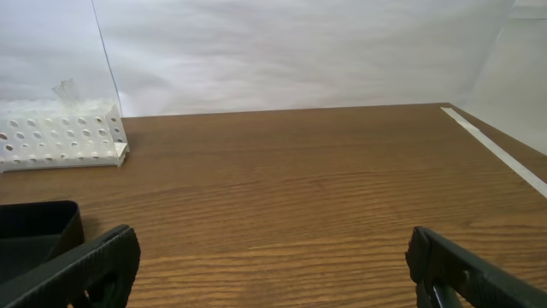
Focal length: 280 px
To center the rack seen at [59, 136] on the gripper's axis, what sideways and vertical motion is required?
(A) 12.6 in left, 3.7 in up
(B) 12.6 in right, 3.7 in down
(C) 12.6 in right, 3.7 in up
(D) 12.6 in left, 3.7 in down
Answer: D
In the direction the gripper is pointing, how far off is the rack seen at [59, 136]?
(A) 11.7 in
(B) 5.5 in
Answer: A
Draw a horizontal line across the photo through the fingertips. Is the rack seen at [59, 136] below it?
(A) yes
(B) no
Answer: B
